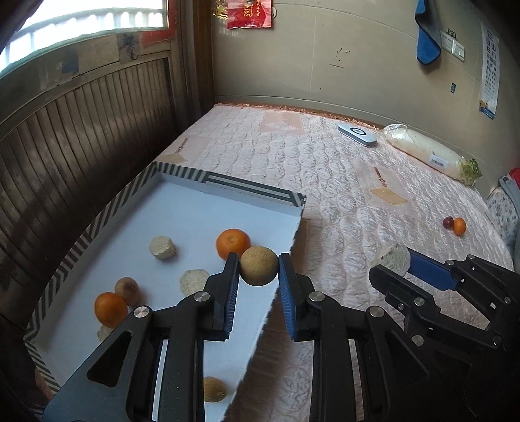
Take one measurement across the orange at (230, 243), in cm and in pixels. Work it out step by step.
True span ≈ 3.4 cm
Edges: (215, 247), (250, 239)
Span in pixels = √((250 − 215)² + (247 − 239)²) = 36 px
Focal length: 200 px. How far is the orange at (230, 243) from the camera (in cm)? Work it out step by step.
Depth = focal length × true span ÷ span in pixels = 200 × 3.4 ÷ 36 = 18.9 cm
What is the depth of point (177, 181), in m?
0.274
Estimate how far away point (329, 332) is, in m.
0.059
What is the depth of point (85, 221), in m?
0.290
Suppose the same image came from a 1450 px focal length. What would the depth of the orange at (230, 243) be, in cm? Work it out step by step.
Depth = focal length × true span ÷ span in pixels = 1450 × 3.4 ÷ 36 = 136.9 cm
